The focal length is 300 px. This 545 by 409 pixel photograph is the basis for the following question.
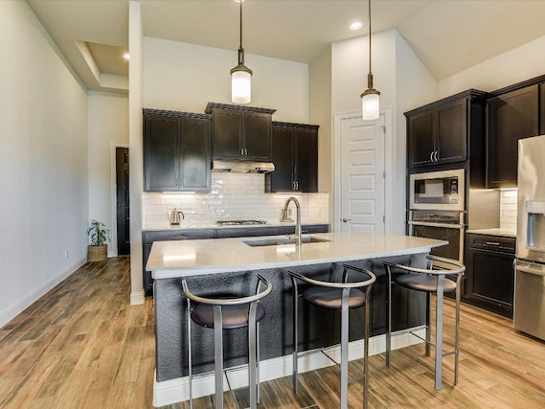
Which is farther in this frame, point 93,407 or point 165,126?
point 165,126

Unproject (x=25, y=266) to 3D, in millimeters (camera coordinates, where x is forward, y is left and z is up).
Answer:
(3376, 2805, -706)

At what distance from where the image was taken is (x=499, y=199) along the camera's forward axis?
382cm

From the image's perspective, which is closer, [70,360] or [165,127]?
[70,360]

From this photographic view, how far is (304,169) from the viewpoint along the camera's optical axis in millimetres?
4897

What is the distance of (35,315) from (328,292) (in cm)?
322

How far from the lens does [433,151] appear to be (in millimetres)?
3962

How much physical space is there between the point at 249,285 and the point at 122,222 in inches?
205

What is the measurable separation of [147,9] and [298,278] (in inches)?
149

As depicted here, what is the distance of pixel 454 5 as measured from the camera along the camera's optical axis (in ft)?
11.8

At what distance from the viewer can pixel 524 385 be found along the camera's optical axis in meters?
2.08

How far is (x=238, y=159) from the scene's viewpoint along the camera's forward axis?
4.36m

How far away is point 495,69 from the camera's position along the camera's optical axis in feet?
12.8

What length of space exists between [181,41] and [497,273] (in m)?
5.05

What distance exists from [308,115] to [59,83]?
12.8ft

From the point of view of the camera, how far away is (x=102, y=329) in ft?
9.45

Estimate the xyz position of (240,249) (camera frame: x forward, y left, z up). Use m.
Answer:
(2.17, 0.23, -0.32)

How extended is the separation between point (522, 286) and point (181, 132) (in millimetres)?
4170

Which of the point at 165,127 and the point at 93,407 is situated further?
the point at 165,127

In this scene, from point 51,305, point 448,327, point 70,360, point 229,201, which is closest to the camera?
point 70,360

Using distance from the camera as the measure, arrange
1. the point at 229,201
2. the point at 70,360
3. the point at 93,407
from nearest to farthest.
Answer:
1. the point at 93,407
2. the point at 70,360
3. the point at 229,201

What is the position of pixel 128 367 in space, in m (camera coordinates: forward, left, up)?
(2.24, 1.08, -1.22)

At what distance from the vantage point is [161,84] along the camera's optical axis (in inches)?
173
